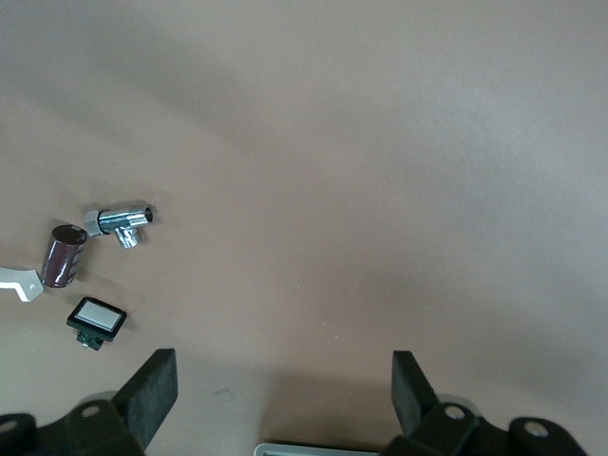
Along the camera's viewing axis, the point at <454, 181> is 13.4 inches out.
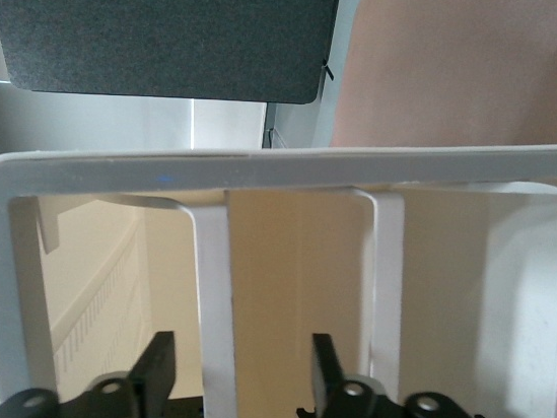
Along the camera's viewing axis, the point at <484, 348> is 7.6 inches out.
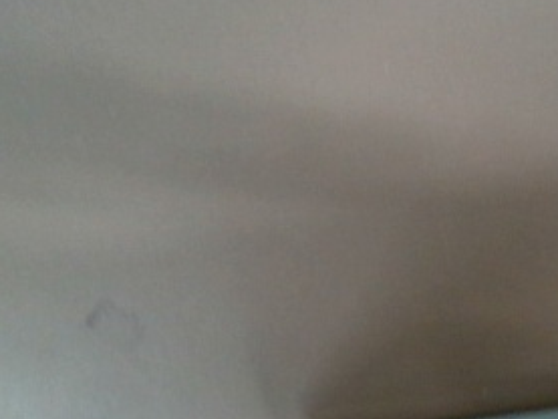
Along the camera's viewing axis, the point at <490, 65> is 10.8 inches out.
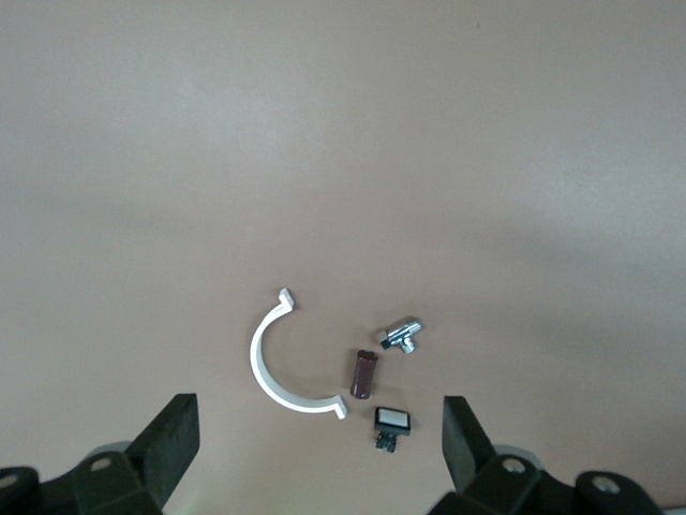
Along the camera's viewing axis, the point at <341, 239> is 21.6 inches out.
